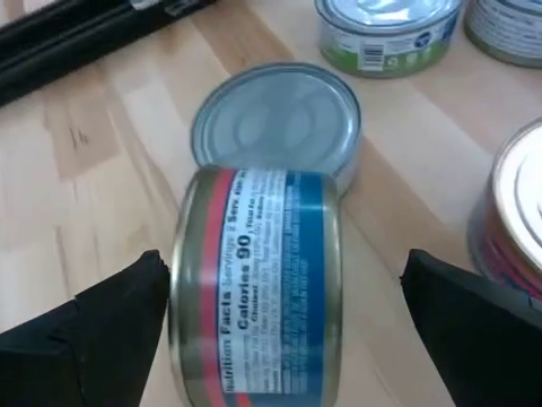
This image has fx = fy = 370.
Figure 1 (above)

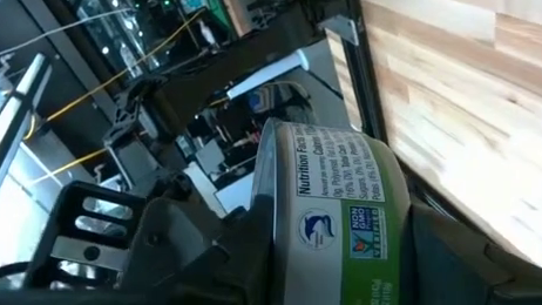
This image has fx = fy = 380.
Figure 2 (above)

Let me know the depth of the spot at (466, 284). 0.061m.
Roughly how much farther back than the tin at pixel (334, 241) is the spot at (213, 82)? 0.491m.
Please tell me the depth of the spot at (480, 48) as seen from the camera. 0.432m.
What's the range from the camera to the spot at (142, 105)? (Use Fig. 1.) 0.253m.
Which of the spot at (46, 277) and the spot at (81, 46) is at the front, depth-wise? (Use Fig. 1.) The spot at (46, 277).
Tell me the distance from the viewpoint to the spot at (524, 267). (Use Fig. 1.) 0.130m.
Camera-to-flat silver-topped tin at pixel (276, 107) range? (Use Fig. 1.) 0.190m.
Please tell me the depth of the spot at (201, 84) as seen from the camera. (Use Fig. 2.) 0.564m.
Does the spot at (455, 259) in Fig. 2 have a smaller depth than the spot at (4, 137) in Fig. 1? Yes.
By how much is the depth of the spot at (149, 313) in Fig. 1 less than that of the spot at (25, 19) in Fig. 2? 3.125m.
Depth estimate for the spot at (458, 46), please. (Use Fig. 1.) 0.234m.
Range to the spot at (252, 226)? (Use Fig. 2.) 0.084m.
